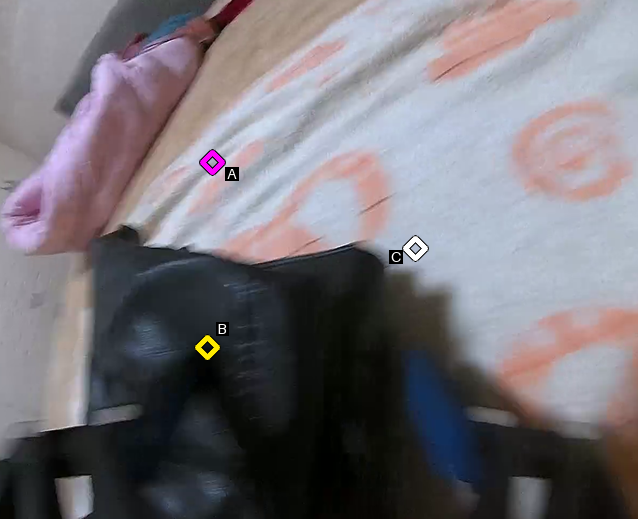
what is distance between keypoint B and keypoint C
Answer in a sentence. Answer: The distance separating keypoint B and keypoint C is roughly 12.5 cm.
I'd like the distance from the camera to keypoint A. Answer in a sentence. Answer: Keypoint A appears at a camera distance of 41.4 cm.
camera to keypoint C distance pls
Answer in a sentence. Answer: In this image, the depth of keypoint C is roughly 17.6 cm.
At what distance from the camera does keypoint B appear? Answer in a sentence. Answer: The range from the camera to keypoint B is 9.4 cm.
